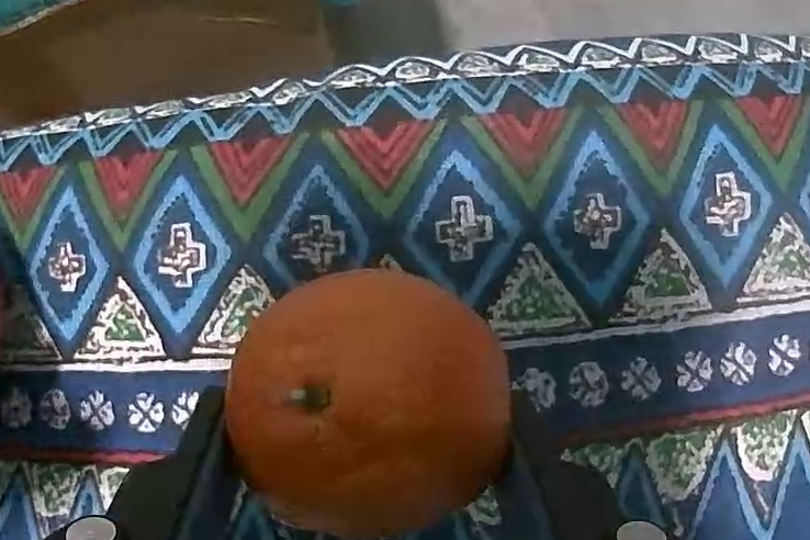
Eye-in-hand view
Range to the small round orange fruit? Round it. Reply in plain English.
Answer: Roughly 0.09 metres.
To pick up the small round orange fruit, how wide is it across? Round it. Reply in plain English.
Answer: The small round orange fruit: about 0.04 metres.
